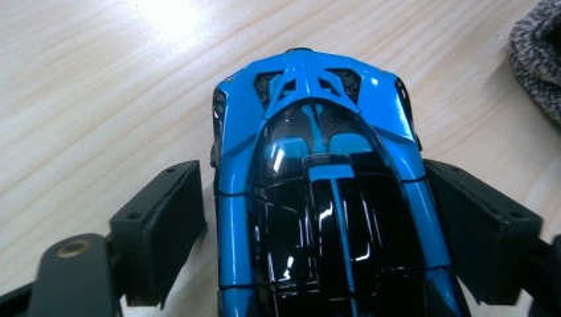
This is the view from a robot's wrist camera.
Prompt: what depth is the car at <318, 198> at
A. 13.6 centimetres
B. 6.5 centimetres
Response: B.

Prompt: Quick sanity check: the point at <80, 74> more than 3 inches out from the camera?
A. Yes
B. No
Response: A.

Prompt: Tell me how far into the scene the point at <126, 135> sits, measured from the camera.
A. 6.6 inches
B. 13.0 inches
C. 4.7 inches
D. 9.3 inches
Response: C.

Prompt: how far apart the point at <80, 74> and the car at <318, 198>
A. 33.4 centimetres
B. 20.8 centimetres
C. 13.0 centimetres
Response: C.

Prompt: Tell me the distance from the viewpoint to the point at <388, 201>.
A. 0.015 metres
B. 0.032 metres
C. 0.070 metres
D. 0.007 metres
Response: C.

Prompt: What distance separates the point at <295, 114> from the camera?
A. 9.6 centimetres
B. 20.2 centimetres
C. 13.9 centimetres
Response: A.

